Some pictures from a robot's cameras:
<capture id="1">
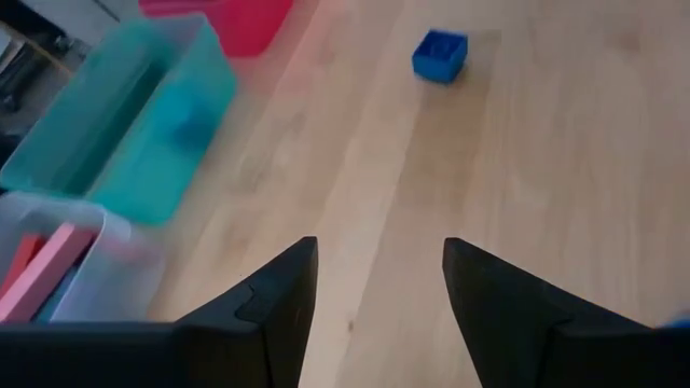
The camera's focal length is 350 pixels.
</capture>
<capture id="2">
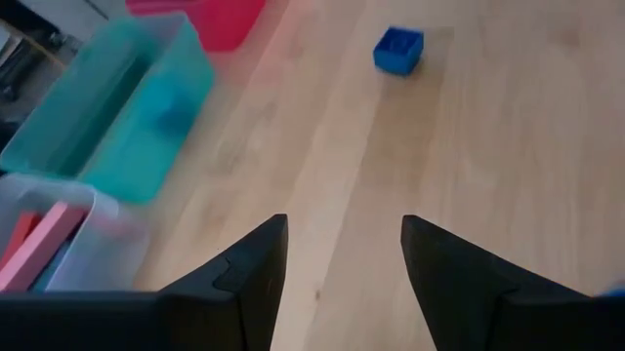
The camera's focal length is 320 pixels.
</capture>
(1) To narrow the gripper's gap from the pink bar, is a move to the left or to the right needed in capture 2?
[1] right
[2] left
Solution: 2
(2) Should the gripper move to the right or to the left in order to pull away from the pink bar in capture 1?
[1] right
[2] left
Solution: 1
